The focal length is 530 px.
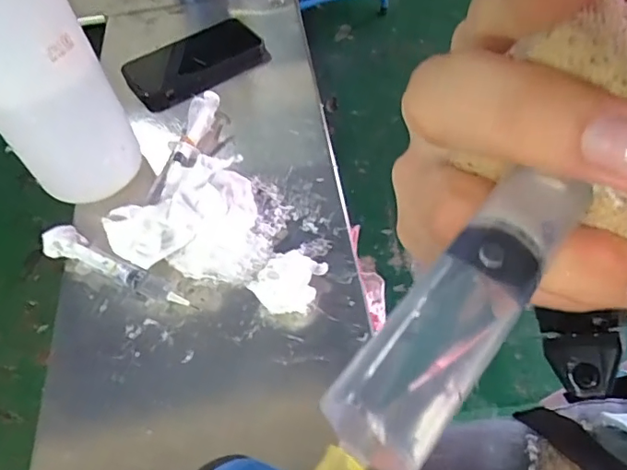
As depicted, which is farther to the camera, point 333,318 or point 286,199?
point 286,199

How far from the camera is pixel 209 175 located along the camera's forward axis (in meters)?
0.433

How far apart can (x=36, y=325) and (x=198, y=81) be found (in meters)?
0.284

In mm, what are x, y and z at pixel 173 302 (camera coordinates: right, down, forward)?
(-106, 52, 413)

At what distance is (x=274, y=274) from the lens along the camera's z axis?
392 mm

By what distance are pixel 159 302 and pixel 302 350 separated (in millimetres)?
117

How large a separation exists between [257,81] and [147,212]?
0.807 feet

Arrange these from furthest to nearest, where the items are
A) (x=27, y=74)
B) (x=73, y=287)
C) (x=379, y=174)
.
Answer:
(x=379, y=174), (x=73, y=287), (x=27, y=74)

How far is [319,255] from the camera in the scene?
0.434 meters

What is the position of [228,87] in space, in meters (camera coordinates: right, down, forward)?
(-0.087, -0.152, 0.554)

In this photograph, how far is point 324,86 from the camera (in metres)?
1.585

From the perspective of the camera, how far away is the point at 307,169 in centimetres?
49.4

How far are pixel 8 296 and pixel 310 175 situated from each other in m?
0.281

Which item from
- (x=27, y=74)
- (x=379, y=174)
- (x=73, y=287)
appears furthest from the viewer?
(x=379, y=174)

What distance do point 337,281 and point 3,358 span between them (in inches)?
10.79

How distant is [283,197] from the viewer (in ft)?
1.540

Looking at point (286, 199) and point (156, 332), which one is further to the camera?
point (286, 199)

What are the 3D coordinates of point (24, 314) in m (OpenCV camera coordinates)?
(-0.242, 0.067, 0.466)

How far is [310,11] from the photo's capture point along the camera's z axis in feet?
6.384

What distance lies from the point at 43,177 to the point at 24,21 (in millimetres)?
142

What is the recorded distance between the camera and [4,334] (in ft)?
1.495

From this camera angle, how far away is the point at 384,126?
1.516 metres
